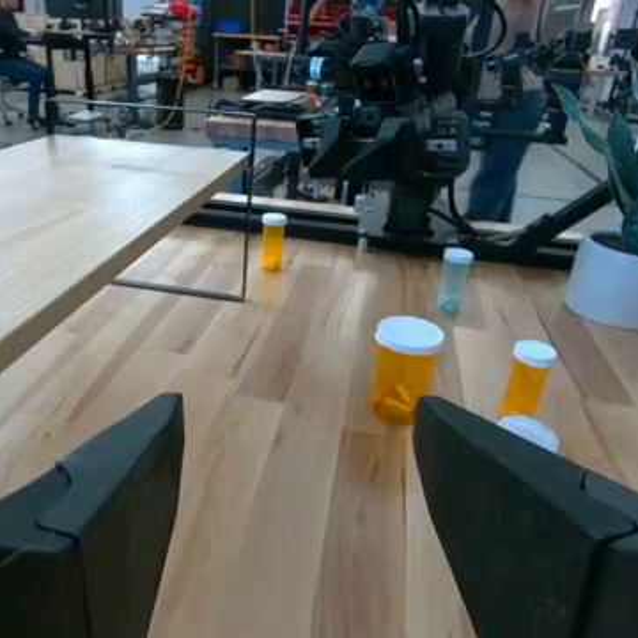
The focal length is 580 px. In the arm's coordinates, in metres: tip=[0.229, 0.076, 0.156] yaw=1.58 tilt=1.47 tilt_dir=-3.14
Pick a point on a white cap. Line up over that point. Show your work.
White cap: pixel (408, 335)
Going straight down, the gripper lands: below the image
Offset right in the image ≈ 0.095 m
Offset up in the image ≈ 0.257 m
Image right, in the arm's axes = (cos(yaw), sin(yaw)) = (cos(1.58), sin(1.58)) = (-0.009, 1.000)
Image up, in the arm's axes = (-sin(yaw), cos(yaw)) = (-1.000, -0.009)
Move = offset right · image right + offset up · image up = 0.095 · (-0.009, 1.000) + 0.257 · (-1.000, -0.009) = (-0.258, 0.093) m
Target = tip + move = (0.229, 0.076) + (-0.258, 0.093) = (-0.029, 0.169) m
Length of the move = √((-0.258)² + 0.093²) = 0.274 m
Lined up already (within 0.02 m)? 0.274 ≥ 0.02, so no
